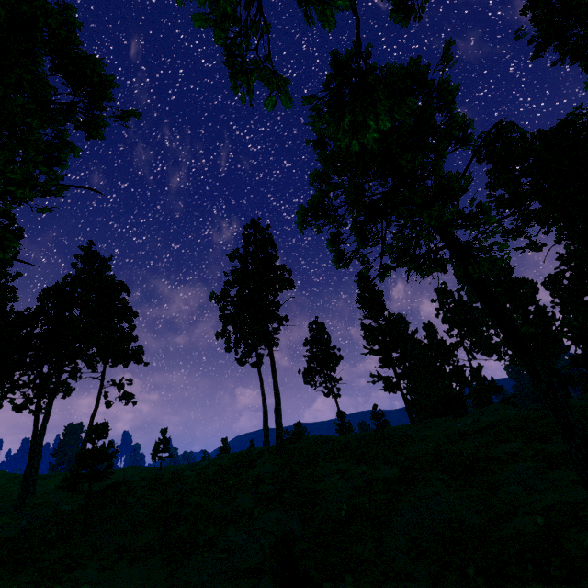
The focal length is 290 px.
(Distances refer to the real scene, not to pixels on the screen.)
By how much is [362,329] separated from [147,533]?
117 feet

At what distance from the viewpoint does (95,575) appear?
1323cm

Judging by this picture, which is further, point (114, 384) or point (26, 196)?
point (114, 384)

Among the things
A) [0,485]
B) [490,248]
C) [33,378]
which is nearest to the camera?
[490,248]

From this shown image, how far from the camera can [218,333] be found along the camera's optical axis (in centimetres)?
4594

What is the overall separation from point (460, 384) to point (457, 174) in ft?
190

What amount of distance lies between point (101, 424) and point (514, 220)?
52.5 metres

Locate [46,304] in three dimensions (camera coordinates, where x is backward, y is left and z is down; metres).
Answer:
(-36.41, 30.66, 1.31)

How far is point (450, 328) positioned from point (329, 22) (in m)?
61.9

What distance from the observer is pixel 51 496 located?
101 ft

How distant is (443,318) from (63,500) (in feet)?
204

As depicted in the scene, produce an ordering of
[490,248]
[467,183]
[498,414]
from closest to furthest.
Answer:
1. [467,183]
2. [490,248]
3. [498,414]

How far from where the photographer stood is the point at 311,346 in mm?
55344

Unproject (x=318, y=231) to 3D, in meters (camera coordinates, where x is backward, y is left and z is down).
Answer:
(-13.94, -1.15, -2.94)

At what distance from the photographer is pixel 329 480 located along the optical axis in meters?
19.6

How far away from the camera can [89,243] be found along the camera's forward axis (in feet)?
164

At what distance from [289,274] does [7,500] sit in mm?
45110

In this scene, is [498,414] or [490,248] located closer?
[490,248]

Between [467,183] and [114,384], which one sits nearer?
[467,183]

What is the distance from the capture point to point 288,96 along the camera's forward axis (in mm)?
3561

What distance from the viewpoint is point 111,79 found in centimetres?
877

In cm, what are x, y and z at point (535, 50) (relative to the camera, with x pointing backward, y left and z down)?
(-2770, -2273, -2290)

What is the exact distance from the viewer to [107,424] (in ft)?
68.2
